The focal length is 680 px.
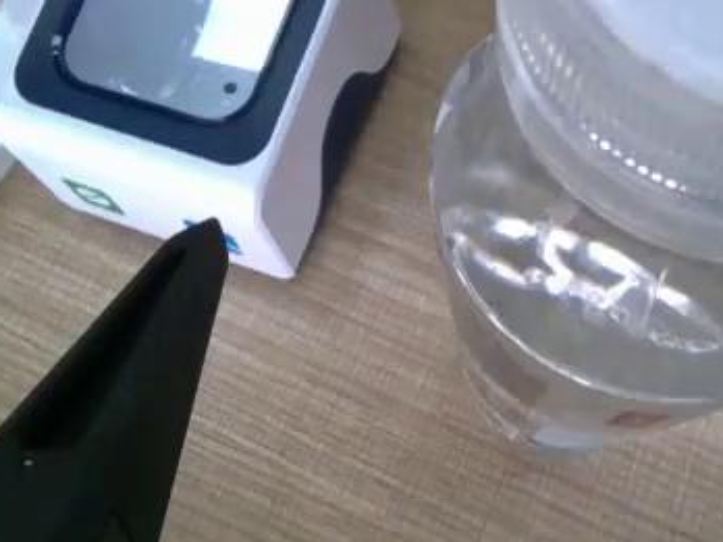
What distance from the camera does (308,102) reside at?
0.679ft

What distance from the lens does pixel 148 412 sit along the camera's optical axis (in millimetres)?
92

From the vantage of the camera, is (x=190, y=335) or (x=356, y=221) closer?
(x=190, y=335)

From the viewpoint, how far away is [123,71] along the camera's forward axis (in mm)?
208

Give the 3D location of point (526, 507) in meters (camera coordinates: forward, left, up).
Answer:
(0.212, -0.053, -0.077)

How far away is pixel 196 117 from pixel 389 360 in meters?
0.099

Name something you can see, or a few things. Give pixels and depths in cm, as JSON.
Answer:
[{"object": "white barcode scanner", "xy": [198, 46], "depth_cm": 20.3}]

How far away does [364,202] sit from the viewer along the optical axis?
0.823ft

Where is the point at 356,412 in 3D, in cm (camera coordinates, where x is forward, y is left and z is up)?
(22.9, 0.1, -4.8)

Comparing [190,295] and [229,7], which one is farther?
[229,7]

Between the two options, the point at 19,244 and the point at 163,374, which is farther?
the point at 19,244

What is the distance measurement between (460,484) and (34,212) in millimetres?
187

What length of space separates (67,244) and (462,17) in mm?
174

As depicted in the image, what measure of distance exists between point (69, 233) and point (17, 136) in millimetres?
54

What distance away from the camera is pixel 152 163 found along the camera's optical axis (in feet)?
0.665

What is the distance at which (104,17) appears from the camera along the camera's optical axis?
21.3cm

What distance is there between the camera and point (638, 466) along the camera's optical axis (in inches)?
8.28

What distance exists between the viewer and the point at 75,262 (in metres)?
0.259
